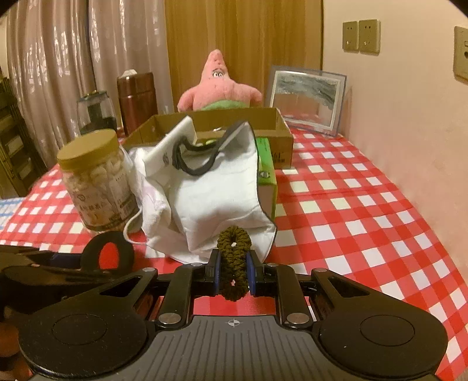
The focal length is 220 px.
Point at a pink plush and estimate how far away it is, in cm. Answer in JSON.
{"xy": [218, 85], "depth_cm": 51.0}
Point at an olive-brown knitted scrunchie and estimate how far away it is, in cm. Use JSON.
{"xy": [234, 265], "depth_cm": 12.3}
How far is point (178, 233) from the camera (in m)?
0.238
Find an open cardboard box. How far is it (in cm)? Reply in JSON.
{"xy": [280, 137], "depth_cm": 35.7}
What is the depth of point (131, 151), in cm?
35.6
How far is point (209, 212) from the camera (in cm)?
19.4
